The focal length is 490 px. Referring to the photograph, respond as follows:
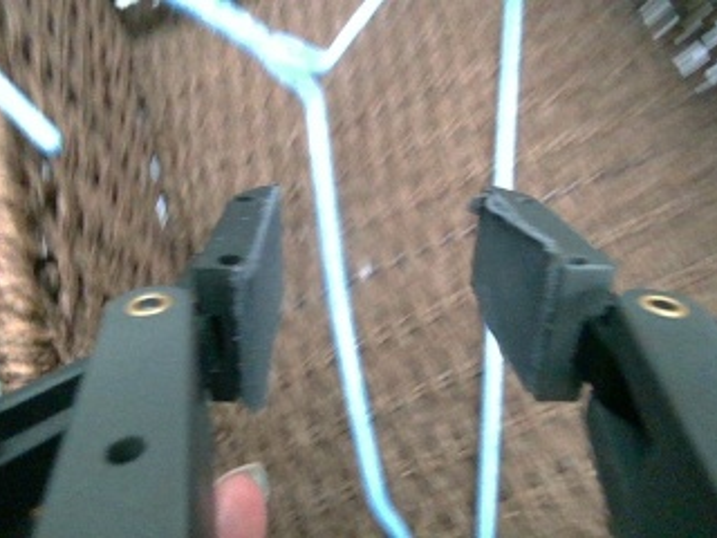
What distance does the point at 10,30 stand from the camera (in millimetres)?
122

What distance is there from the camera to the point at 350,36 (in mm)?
243

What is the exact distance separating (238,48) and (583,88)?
0.17 metres

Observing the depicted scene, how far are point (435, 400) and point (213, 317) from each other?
0.13m

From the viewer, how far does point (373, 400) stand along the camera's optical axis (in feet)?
0.62

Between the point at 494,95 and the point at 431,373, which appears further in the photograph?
the point at 494,95

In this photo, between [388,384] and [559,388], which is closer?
[559,388]

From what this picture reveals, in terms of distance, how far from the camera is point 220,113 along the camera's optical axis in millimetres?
232

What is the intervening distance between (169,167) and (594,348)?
201 mm

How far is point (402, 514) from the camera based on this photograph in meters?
0.18

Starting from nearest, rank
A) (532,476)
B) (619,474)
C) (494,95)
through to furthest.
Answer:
(619,474)
(532,476)
(494,95)

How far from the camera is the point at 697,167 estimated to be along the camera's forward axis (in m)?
0.21

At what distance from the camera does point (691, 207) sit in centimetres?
20.7

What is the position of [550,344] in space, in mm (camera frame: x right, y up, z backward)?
(33, -13, -85)

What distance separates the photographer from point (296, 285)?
0.20m

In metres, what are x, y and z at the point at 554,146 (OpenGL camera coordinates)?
(0.088, 0.055, -0.219)

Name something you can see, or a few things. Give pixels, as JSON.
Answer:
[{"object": "hanger wire", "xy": [337, 270]}]

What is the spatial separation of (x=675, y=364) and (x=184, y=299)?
72 millimetres
